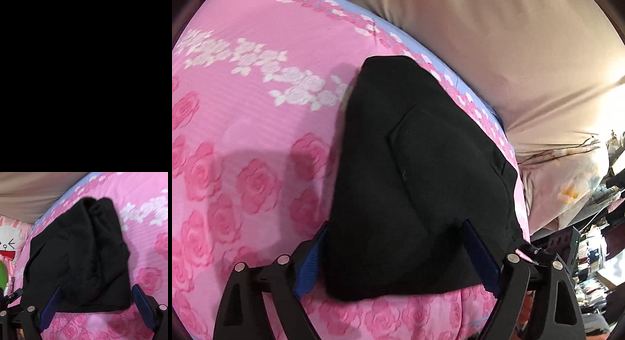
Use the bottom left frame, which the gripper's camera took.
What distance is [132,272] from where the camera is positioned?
12.8cm

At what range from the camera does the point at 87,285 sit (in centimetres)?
11.5

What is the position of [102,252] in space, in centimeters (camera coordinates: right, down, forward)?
(2.3, -0.5, 13.5)

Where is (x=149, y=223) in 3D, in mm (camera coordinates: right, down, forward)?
(94, -48, 133)

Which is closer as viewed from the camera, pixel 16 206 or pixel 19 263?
pixel 16 206

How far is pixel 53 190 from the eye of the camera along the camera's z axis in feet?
1.659

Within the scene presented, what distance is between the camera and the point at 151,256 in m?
0.116

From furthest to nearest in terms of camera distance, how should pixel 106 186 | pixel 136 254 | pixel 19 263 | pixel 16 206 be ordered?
pixel 19 263, pixel 16 206, pixel 106 186, pixel 136 254

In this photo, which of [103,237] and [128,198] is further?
[128,198]

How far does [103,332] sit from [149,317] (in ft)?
0.275

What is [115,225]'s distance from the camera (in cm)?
15.6

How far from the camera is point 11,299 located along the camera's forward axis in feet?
0.685

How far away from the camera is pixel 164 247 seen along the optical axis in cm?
10.6

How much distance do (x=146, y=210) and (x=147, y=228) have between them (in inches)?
1.43

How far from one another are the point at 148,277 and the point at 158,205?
11.7cm

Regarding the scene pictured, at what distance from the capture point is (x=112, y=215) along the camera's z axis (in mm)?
163

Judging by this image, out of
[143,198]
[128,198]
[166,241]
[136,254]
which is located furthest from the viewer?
[128,198]

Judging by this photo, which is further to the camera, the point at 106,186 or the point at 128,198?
the point at 106,186

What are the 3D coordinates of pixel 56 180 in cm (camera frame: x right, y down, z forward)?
(-14.7, -36.9, 42.7)

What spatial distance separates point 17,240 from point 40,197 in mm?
399

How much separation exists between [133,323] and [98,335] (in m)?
0.053

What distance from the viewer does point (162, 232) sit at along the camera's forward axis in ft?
0.376

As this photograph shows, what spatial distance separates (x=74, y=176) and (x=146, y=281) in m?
0.534
